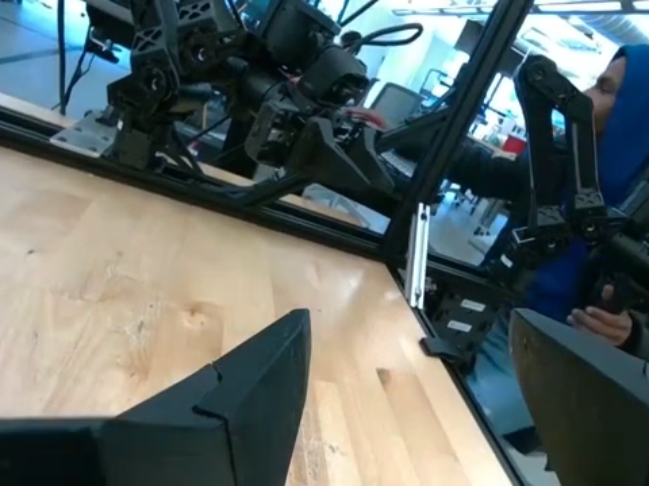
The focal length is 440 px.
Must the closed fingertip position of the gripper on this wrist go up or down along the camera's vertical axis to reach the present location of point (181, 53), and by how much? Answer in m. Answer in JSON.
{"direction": "up", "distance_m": 0.220}

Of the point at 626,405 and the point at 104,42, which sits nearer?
the point at 626,405

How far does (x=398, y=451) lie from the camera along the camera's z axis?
31.5 cm

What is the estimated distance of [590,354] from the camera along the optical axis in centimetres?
7.4

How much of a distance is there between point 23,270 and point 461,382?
39.2cm

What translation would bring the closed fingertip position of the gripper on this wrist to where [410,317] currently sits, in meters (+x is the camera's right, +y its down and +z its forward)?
(0.084, 0.071, 0.416)

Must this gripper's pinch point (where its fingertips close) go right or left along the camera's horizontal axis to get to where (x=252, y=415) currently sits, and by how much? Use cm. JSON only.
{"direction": "left", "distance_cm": 3.2}

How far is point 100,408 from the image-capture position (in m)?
0.26

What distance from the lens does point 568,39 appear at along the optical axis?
12.663 ft

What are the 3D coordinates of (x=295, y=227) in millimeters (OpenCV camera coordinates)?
(-38, -21, 609)

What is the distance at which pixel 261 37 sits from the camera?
1.500 ft

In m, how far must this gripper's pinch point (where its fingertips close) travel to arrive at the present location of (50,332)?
0.28

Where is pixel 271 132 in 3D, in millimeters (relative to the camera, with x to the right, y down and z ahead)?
(-46, -97, 392)

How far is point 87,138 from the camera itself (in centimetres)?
55.2

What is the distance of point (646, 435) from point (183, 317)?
344mm

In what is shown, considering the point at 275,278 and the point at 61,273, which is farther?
the point at 275,278

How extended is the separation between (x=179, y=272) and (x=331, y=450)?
218 millimetres

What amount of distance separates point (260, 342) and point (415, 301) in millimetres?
494

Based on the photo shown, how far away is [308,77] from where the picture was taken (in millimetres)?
445

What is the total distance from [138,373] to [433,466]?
21.7 cm

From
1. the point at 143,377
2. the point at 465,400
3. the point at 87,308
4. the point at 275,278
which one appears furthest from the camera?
the point at 275,278

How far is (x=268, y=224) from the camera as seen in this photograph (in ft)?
1.96

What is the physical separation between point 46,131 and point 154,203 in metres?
0.16

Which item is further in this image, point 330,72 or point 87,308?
point 330,72

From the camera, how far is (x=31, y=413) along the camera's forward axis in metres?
0.24

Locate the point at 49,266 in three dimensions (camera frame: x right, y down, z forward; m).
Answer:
(-0.209, 0.018, 0.356)

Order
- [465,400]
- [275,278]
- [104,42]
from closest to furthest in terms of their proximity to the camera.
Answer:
[465,400] → [275,278] → [104,42]
